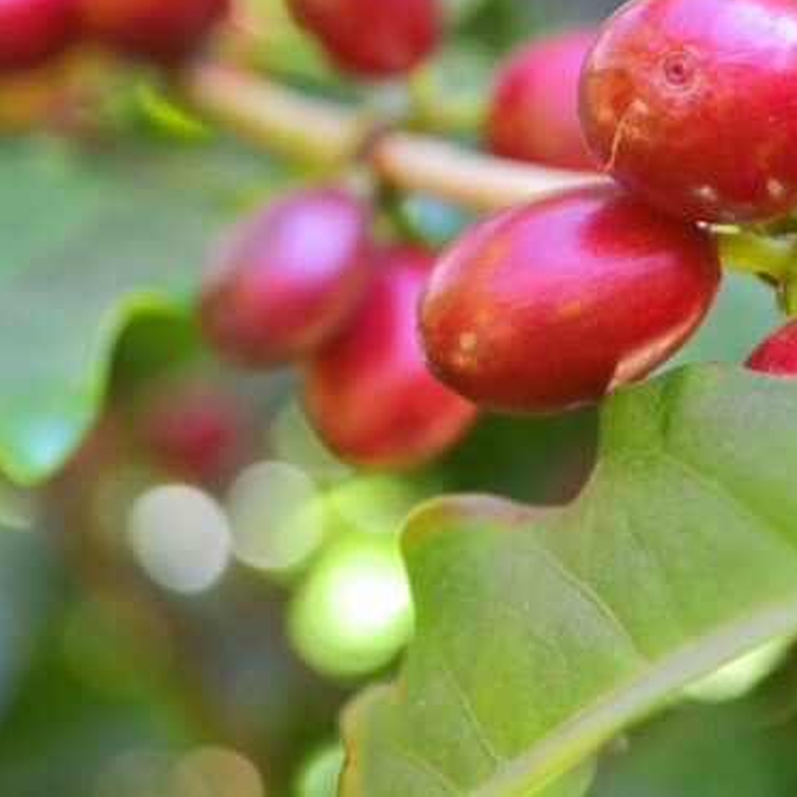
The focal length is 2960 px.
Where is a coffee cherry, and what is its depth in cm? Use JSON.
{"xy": [566, 299], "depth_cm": 14.3}
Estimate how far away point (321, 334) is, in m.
0.18
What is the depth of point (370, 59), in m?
0.20
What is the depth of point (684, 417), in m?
0.14
